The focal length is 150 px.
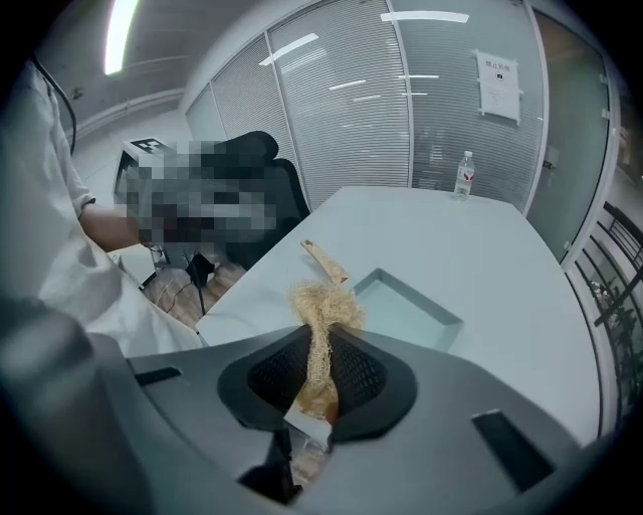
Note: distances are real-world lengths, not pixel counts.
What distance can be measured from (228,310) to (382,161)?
1307mm

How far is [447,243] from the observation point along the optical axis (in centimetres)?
32.4

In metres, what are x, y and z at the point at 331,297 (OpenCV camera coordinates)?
(0.007, 0.033, 0.114)

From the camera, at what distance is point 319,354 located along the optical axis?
0.097 m

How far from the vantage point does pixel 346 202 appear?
24.53 inches

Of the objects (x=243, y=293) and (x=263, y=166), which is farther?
(x=263, y=166)

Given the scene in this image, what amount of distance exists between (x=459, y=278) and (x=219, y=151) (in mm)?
772

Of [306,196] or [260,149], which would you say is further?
[306,196]

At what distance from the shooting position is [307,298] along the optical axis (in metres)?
0.114

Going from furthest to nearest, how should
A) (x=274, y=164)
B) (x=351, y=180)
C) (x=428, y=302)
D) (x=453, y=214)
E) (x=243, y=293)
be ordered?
(x=351, y=180), (x=274, y=164), (x=453, y=214), (x=243, y=293), (x=428, y=302)

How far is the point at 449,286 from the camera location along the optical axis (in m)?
0.239

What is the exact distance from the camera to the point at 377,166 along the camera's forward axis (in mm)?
1072

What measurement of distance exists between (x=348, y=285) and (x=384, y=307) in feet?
0.243

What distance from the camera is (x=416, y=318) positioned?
0.211 metres

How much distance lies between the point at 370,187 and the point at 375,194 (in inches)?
4.69

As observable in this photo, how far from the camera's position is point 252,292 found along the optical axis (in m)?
0.326

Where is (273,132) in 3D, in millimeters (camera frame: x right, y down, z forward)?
(-480, -1201, 1228)
